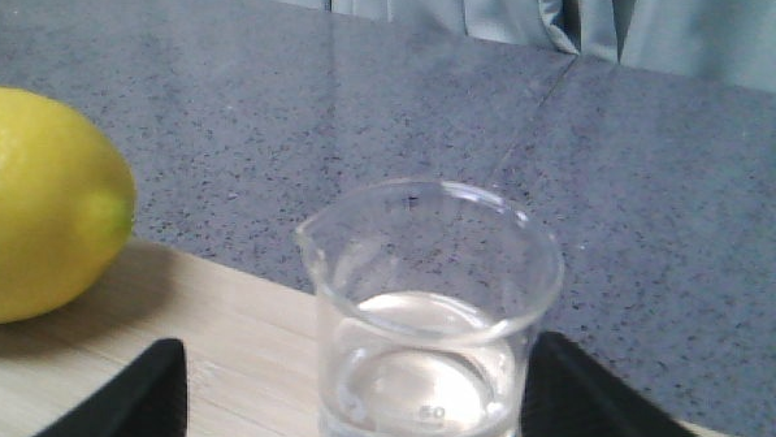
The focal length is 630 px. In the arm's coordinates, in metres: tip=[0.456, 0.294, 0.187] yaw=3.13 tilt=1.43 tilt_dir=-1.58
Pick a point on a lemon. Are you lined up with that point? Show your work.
Lemon: pixel (38, 185)
Where the gripper would land if lowered straight down: (369, 426)
Error right in the image ≈ -0.078 m
Error up in the image ≈ 0.051 m
Image right, in the arm's axes = (cos(yaw), sin(yaw)) = (cos(3.13), sin(3.13)) = (-1.000, 0.012)
Image up, in the arm's axes = (-sin(yaw), cos(yaw)) = (-0.012, -1.000)
Move = error right · image right + error up · image up = -0.078 · (-1.000, 0.012) + 0.051 · (-0.012, -1.000) = (0.077, -0.052) m
Goal = tip + move = (0.456, 0.294) + (0.077, -0.052) = (0.533, 0.242) m
Length of the move = √(0.077² + (-0.052)²) = 0.093 m
Lined up (within 0.02 m)? 0.093 ≥ 0.02, so no
